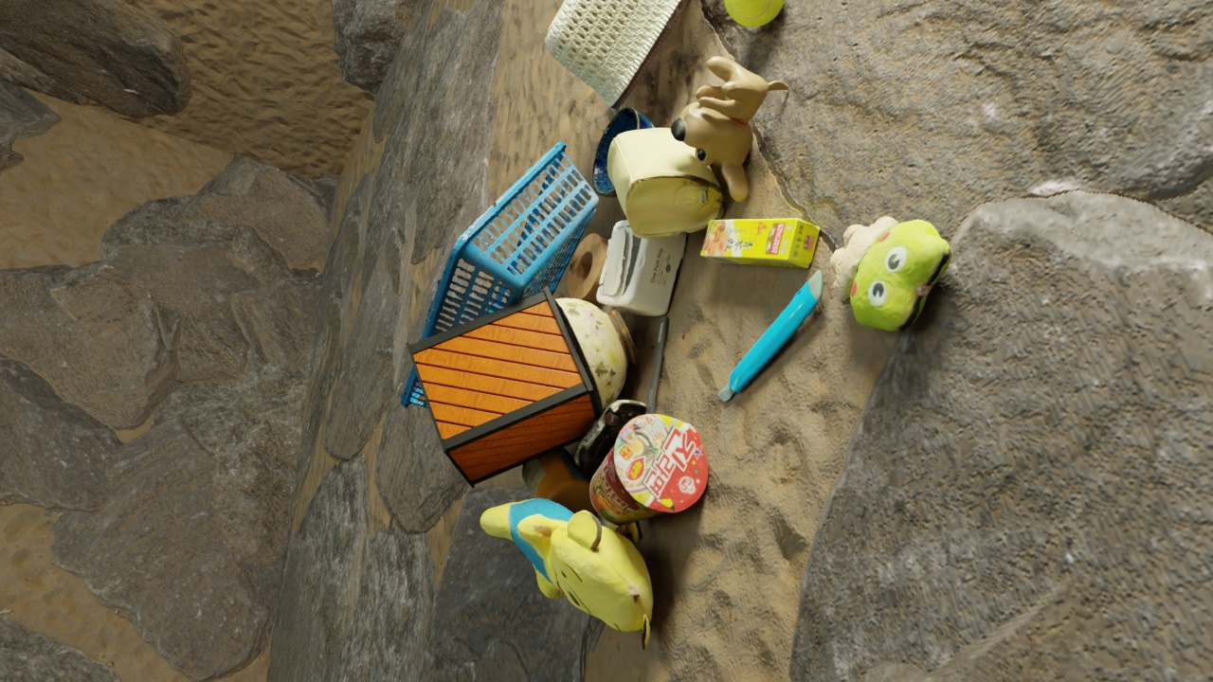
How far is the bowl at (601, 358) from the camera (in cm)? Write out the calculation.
Edges: (557, 297), (605, 408)
Physical size ≈ 14.1 cm
Size in pixels = √((605 - 557)² + (408 - 297)²) = 121 px
Focal length ≈ 870 px
Depth = focal length × physical size / size in pixels = 870 × 14.1 / 121 = 101.4 cm
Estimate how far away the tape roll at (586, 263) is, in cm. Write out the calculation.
Edges: (593, 232), (579, 299)
Physical size ≈ 9.1 cm
Size in pixels = √((593 - 579)² + (299 - 232)²) = 68 px
Depth = focal length × physical size / size in pixels = 870 × 9.1 / 68 = 116.4 cm
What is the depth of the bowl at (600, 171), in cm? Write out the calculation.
Edges: (639, 112), (595, 191)
Physical size ≈ 11.4 cm
Size in pixels = √((639 - 595)² + (191 - 112)²) = 90 px
Depth = focal length × physical size / size in pixels = 870 × 11.4 / 90 = 110.2 cm
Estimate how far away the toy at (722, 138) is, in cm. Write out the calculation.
Edges: (782, 82), (731, 198)
Physical size ≈ 13.2 cm
Size in pixels = √((782 - 731)² + (198 - 82)²) = 127 px
Depth = focal length × physical size / size in pixels = 870 × 13.2 / 127 = 90.4 cm
